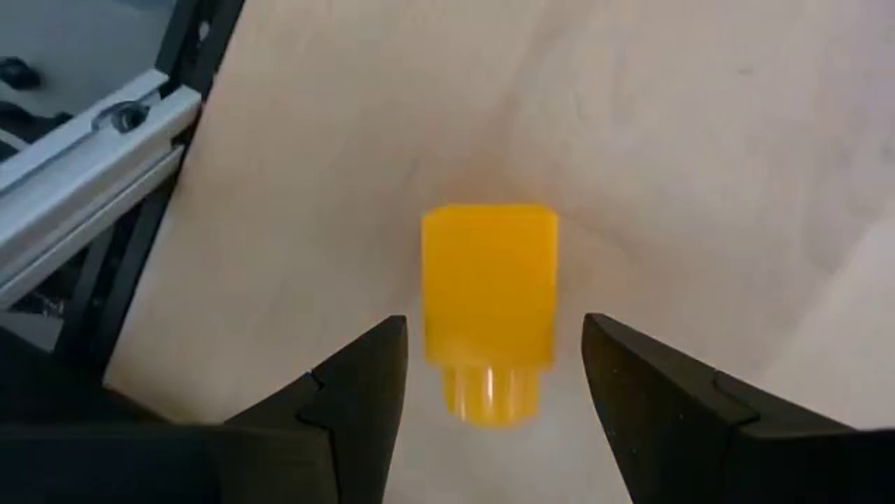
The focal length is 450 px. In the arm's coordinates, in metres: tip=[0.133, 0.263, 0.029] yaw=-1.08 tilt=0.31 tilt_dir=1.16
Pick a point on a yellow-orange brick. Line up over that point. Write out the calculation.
Yellow-orange brick: pixel (490, 325)
Where the gripper would land: (492, 331)
Error right in the picture ~ -0.001 m
Error up in the picture ~ 0.003 m
Picture right, in the arm's axes = (cos(yaw), sin(yaw)) = (cos(-1.08), sin(-1.08)) = (0.471, -0.882)
Picture up, in the arm's axes = (-sin(yaw), cos(yaw)) = (0.882, 0.471)
Move = error right * picture right + error up * picture up = -0.001 * (0.471, -0.882) + 0.003 * (0.882, 0.471) = (0.002, 0.002) m
Target = tip + move = (0.133, 0.263) + (0.002, 0.002) = (0.135, 0.265) m
Length of the move = sqrt(0.002**2 + 0.002**2) = 0.003 m
Lined up before moving (within 0.02 m)? 0.003 < 0.02, so yes
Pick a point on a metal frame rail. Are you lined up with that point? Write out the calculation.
Metal frame rail: pixel (84, 168)
Where the gripper would land: (492, 331)
Error right in the picture ~ -0.110 m
Error up in the picture ~ 0.040 m
Picture right, in the arm's axes = (cos(yaw), sin(yaw)) = (cos(-1.08), sin(-1.08)) = (0.471, -0.882)
Picture up, in the arm's axes = (-sin(yaw), cos(yaw)) = (0.882, 0.471)
Move = error right * picture right + error up * picture up = -0.110 * (0.471, -0.882) + 0.040 * (0.882, 0.471) = (-0.017, 0.116) m
Target = tip + move = (0.133, 0.263) + (-0.017, 0.116) = (0.116, 0.379) m
Length of the move = sqrt((-0.017)**2 + 0.116**2) = 0.117 m
Lined up (within 0.02 m)? 0.117 >= 0.02, so no
